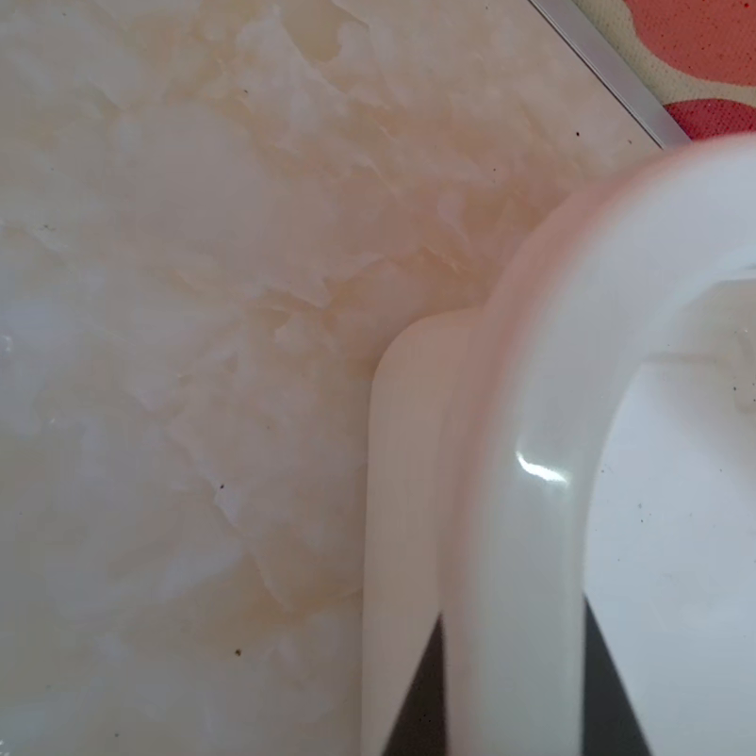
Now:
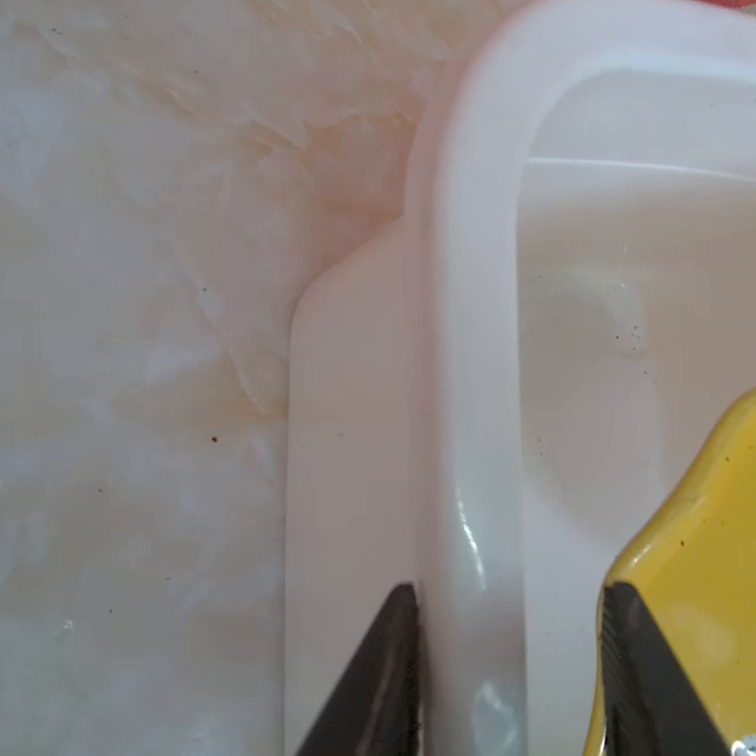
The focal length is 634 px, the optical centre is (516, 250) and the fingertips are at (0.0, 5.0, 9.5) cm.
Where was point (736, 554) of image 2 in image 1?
out of view
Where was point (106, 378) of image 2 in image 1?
[116, 608]
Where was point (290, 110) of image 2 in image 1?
[308, 268]
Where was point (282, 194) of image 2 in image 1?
[302, 364]
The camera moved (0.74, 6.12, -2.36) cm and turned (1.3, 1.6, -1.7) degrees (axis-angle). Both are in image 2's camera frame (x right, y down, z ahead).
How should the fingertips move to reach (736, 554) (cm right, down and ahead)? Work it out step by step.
Match in image 1: out of view, so can't triangulate
Depth ≈ 14.2 cm
Right of the camera ≈ 4.9 cm
Down from the camera ≈ 6.4 cm
From the fingertips = (right, down, depth) − fingertips = (4.9, 6.4, 14.2) − (0.0, 5.0, 9.5) = (4.9, 1.4, 4.7) cm
Between the fingers? no
